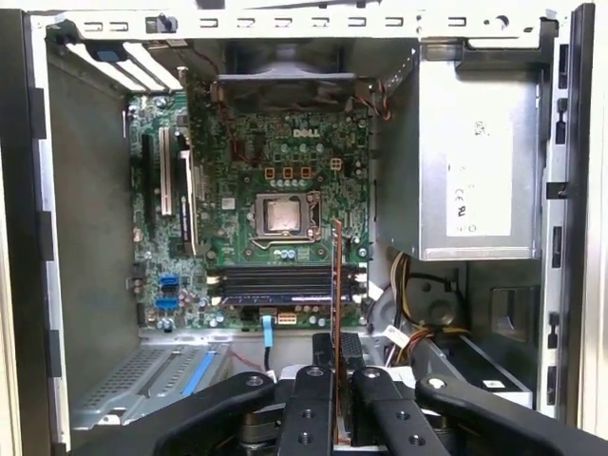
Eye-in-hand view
How far is the point at [245, 42] away from the processor socket at [281, 216]?
=> 18.4 centimetres
what is distance of the processor socket at [281, 216] to the camera
=> 38.3 centimetres
The point at [108, 131] vs the grey power supply at [475, 180]: is the first one nearer the camera? Yes or no?
=> no
How far is the black memory sockets at [275, 283] from the grey power supply at [475, 180]?
=> 21.8 centimetres
Guess how far the black memory sockets at [275, 283] is from the lens.
=> 38.6 centimetres
how far apart the point at [11, 397] and the point at [59, 307]
=> 6.3 centimetres
What's the distance from my viewpoint to the point at [96, 209]?
=> 32.6 centimetres
Need depth of the point at [59, 307] from the camera.
=> 24.0 centimetres
